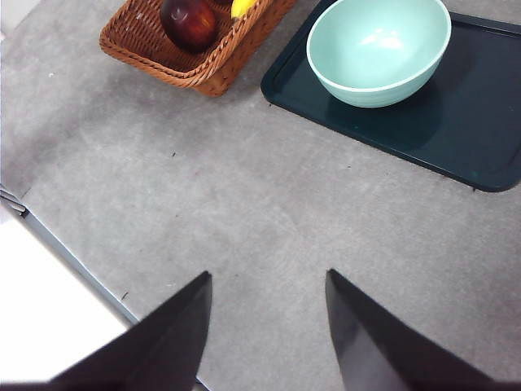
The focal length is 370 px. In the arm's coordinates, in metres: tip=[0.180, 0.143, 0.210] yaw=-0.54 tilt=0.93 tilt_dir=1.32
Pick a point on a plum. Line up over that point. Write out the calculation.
Plum: at (189, 23)
Going straight down, the gripper lands at: (354, 348)
Gap right in the image ≈ -0.140 m
Gap up in the image ≈ 0.341 m
Image right, in the arm's axes = (cos(yaw), sin(yaw)) = (cos(-0.54), sin(-0.54)) = (0.858, -0.514)
Image up, in the arm's axes = (-sin(yaw), cos(yaw)) = (0.514, 0.858)
Move = gap right × image right + gap up × image up = -0.140 × (0.858, -0.514) + 0.341 × (0.514, 0.858) = (0.055, 0.365) m
New position = tip + move = (0.180, 0.143) + (0.055, 0.365) = (0.235, 0.508) m
Length of the move = √(0.055² + 0.365²) = 0.369 m
Already lined up (within 0.02 m)? 0.369 ≥ 0.02, so no
